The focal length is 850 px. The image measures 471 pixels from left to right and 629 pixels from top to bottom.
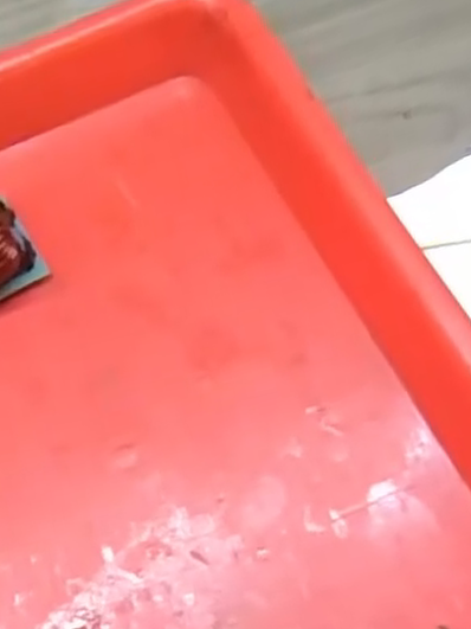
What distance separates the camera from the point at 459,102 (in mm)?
388

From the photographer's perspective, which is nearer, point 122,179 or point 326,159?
point 326,159

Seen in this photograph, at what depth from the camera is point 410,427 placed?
31.0 cm

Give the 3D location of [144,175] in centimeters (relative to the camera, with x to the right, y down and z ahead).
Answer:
(-3.8, -5.8, 36.3)

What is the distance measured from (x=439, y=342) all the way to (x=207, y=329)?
0.086 m

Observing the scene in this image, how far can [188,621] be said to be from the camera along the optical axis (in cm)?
27.9

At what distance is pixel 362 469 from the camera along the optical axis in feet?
0.998

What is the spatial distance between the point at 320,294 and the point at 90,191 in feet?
0.348

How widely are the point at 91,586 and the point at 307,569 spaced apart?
0.074 metres

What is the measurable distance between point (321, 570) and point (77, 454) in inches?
3.78

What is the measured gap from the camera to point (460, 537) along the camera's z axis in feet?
0.954

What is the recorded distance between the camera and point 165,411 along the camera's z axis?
31.5 centimetres

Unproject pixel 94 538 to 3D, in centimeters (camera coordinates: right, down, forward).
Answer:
(-5.0, 7.9, 29.4)

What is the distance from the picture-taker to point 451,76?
0.394m

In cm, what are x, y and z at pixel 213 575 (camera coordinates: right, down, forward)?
(-0.7, 8.9, 28.6)

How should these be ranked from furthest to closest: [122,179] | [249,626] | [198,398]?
[122,179], [198,398], [249,626]

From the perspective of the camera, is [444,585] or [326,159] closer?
[444,585]

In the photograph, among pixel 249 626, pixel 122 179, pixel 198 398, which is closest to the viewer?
pixel 249 626

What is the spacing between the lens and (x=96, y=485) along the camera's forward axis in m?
0.303

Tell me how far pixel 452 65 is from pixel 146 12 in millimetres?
139

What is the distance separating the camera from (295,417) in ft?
1.028

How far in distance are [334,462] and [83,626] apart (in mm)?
104
